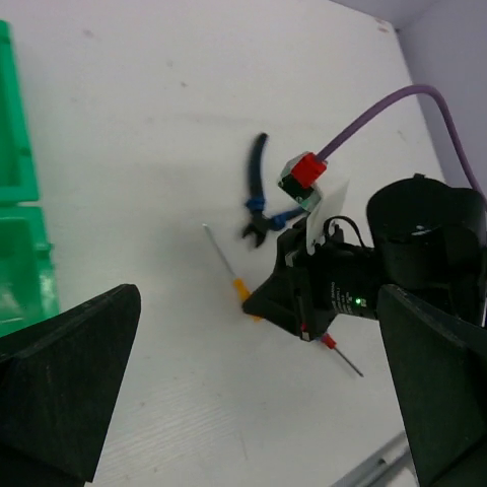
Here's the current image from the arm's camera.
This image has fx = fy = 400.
depth of the yellow-handled screwdriver at (244, 293)
About 43.4 cm
how much left or right till im lined up with the yellow-handled screwdriver at (244, 293)
2.5 cm left
